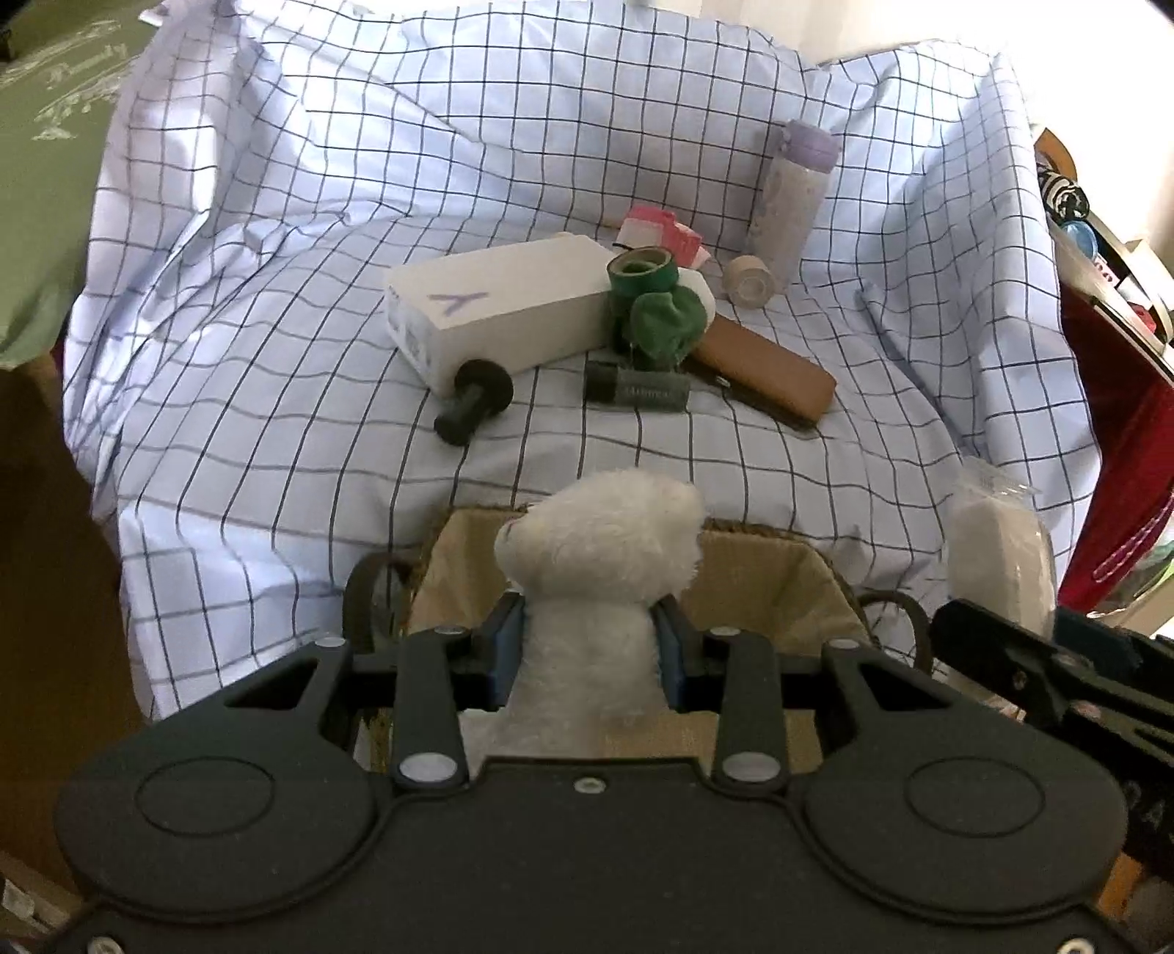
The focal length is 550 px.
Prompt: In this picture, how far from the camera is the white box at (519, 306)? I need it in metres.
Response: About 0.327 metres from the camera.

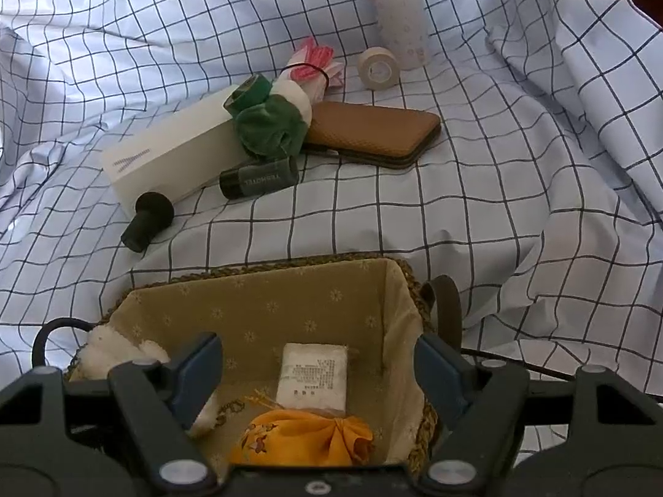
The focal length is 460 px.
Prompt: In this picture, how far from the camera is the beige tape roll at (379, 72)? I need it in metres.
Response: About 0.506 metres from the camera.

